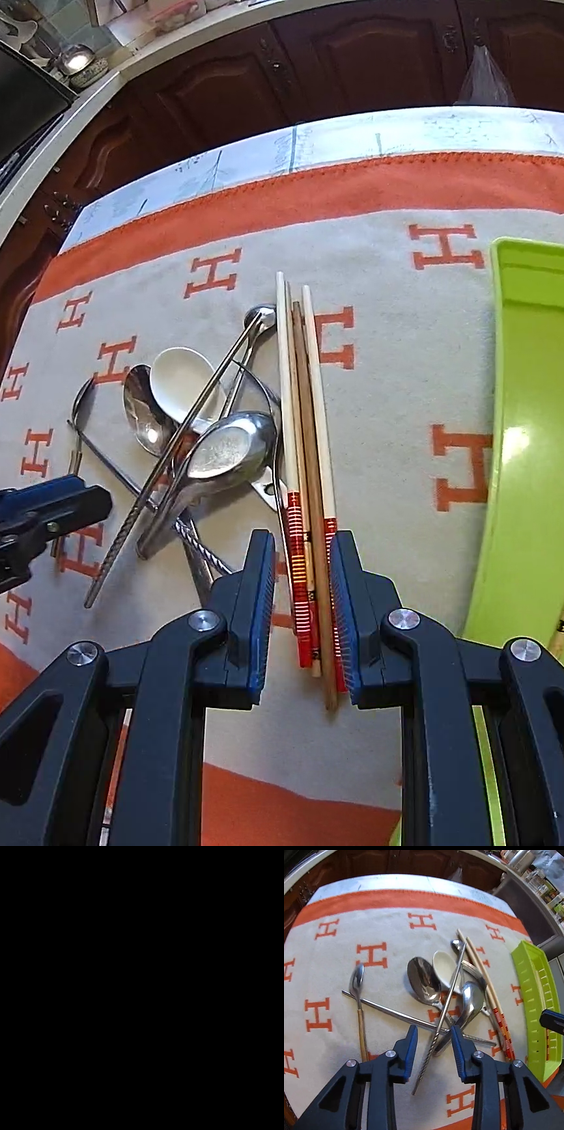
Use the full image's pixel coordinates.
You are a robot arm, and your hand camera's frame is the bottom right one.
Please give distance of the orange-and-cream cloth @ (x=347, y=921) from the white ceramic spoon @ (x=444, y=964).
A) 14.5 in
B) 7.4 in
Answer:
B)
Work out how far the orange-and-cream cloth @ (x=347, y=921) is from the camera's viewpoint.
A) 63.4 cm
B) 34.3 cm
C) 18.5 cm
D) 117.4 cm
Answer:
C)
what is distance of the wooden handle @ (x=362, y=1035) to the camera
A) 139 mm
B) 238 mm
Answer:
A)
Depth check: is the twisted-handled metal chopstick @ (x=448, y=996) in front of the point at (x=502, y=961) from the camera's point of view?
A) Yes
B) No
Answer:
A)
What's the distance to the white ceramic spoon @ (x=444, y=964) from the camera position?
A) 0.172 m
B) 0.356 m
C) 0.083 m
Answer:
A)
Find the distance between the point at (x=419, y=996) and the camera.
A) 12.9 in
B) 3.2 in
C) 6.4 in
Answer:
C)
